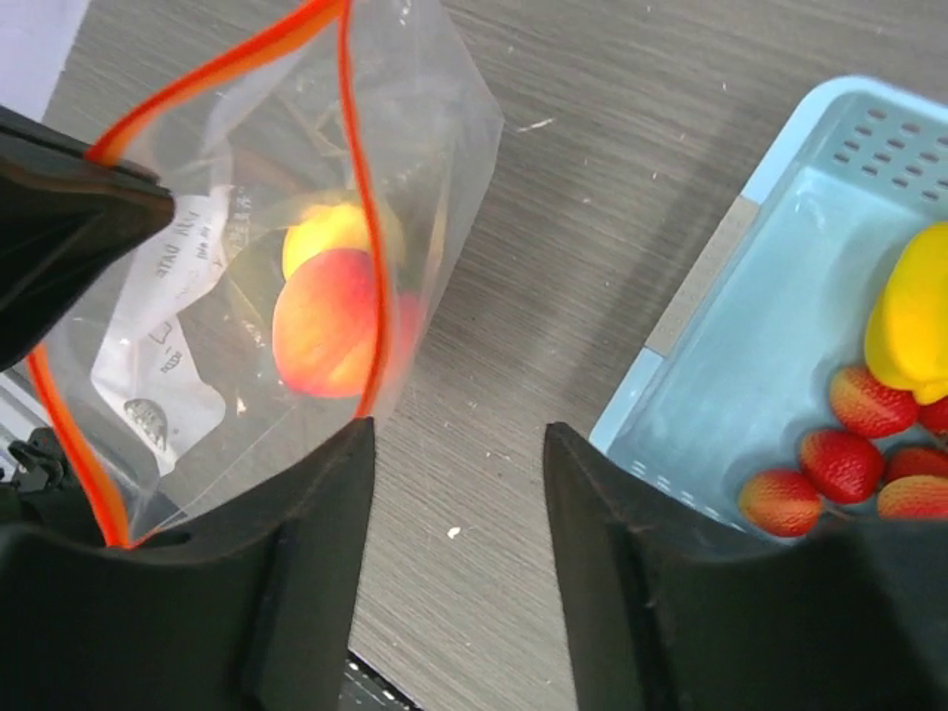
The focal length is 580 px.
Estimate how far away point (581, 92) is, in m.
0.365
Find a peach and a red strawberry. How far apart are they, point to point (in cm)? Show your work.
Peach: pixel (323, 311), depth ≈ 28.6 cm
Red strawberry: pixel (840, 462), depth ≈ 28.3 cm
Gap across the image ≈ 26.5 cm
Depth gap = 28.6 − 28.3 = 0.3 cm
Total distance = √(gap across the image² + depth gap²) = √(26.5² + 0.3²) = 26.5 cm
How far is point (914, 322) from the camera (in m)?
0.251
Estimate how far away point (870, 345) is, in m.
0.276
